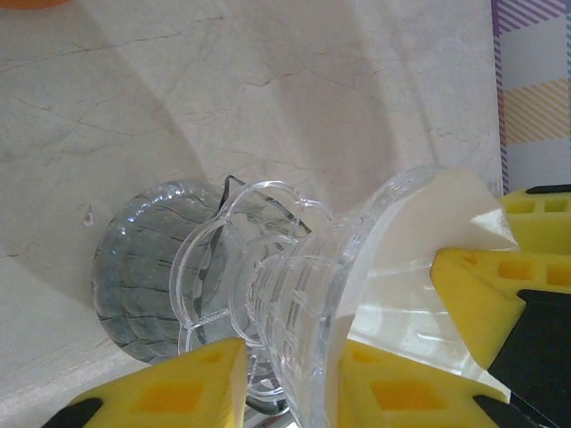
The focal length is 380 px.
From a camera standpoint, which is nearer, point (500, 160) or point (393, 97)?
point (393, 97)

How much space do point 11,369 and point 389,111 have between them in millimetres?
368

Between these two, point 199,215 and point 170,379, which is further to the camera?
point 199,215

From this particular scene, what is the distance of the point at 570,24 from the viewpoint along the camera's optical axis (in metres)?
0.54

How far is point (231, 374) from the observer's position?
0.07 meters

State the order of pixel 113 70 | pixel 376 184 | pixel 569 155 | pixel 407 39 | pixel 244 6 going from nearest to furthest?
pixel 113 70 → pixel 244 6 → pixel 376 184 → pixel 407 39 → pixel 569 155

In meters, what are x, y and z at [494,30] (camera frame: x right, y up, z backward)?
(0.327, 0.287, -0.592)

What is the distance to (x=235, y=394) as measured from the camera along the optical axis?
0.07m

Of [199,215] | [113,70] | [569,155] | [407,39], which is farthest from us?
[569,155]

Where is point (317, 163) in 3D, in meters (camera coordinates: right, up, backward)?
(0.027, 0.043, -0.325)

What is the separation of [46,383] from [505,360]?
214mm

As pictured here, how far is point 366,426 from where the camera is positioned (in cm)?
5.6

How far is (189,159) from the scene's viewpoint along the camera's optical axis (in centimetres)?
24.8

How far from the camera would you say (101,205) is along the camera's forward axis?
0.21 metres

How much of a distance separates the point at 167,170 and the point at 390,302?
0.16 m

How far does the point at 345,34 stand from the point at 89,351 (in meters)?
0.32

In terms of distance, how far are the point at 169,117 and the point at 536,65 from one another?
59.7 centimetres

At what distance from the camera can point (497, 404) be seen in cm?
6.1

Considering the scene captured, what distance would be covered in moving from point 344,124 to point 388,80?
87mm

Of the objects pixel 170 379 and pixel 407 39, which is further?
pixel 407 39

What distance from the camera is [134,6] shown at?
0.22 meters

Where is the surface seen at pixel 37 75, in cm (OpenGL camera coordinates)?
(-12.6, 7.1, -19.1)

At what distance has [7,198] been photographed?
18.4 cm
